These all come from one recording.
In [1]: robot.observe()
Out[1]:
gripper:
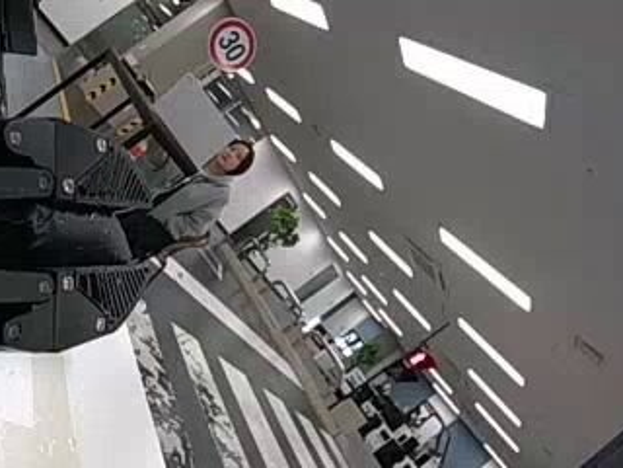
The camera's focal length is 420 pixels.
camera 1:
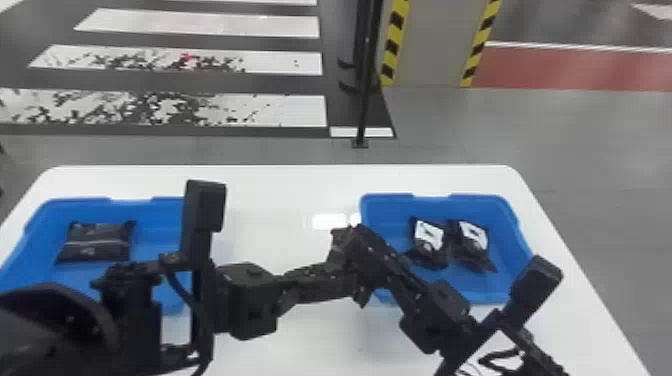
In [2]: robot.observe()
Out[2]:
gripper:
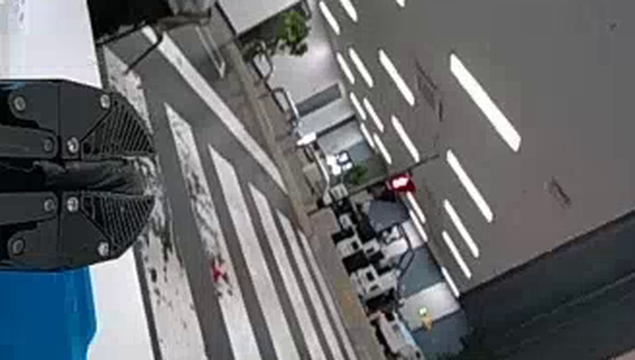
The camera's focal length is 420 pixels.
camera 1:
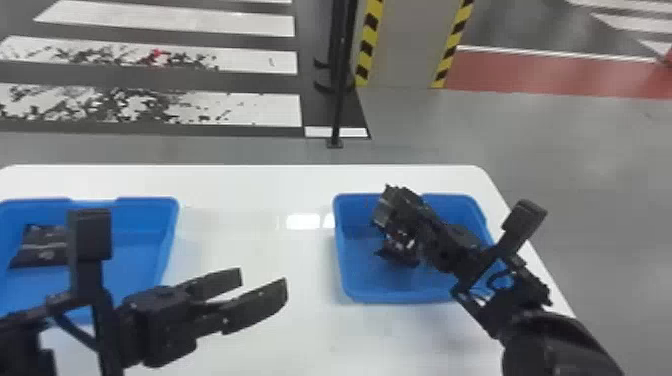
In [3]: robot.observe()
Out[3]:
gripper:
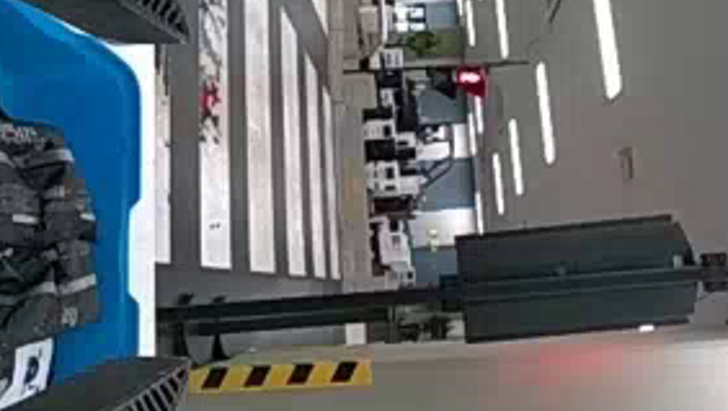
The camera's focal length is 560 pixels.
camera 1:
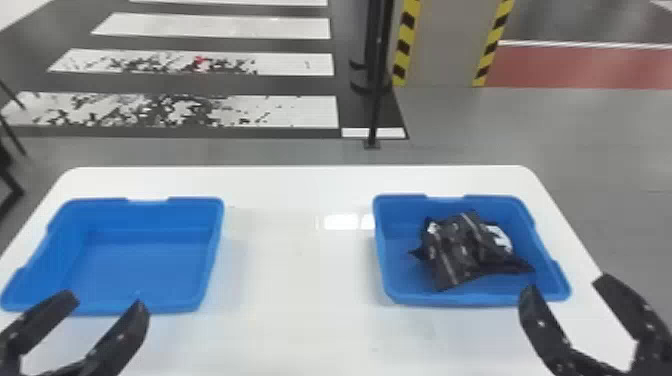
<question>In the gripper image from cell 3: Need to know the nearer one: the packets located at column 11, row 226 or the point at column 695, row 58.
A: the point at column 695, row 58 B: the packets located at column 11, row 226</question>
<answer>B</answer>
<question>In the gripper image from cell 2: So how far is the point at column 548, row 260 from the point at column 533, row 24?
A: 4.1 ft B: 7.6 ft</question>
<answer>B</answer>
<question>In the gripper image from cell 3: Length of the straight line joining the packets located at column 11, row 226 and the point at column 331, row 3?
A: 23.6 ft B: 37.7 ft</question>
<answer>A</answer>
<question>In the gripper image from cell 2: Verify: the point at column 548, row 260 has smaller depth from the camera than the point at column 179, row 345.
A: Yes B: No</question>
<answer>A</answer>
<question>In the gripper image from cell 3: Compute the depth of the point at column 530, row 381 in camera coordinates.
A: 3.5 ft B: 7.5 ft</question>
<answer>B</answer>
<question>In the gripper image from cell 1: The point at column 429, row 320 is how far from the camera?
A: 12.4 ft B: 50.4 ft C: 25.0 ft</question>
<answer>C</answer>
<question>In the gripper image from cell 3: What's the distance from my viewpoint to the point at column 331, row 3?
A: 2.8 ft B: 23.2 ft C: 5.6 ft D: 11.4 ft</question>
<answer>B</answer>
